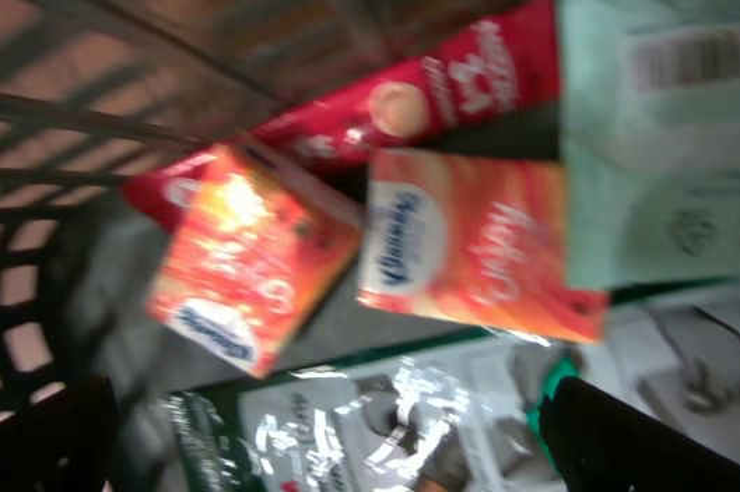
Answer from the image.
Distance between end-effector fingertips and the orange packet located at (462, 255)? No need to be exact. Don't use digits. Seven centimetres
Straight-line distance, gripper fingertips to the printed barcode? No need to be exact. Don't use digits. Thirteen centimetres
